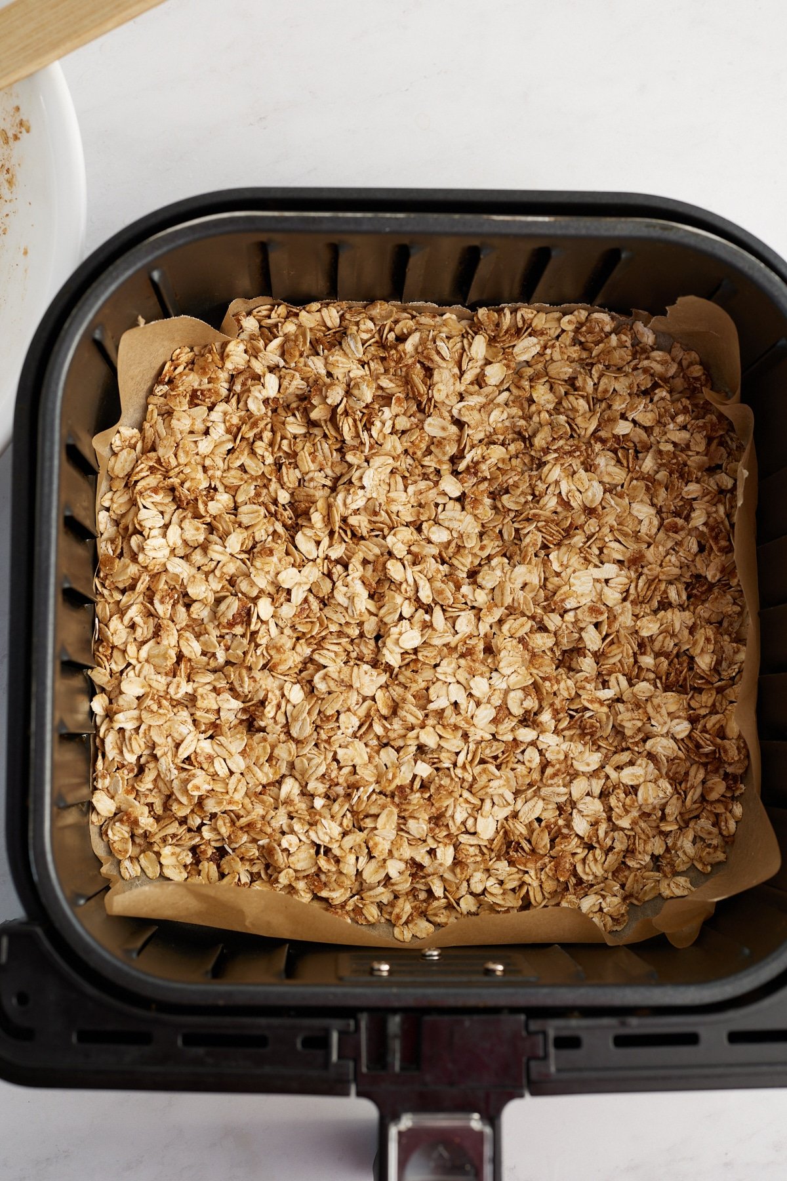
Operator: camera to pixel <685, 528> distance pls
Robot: The camera is 381 millimetres from pixel <685, 528>.
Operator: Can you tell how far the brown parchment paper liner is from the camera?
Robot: Around 364 millimetres.
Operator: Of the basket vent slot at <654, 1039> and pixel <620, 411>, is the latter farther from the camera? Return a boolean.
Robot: true
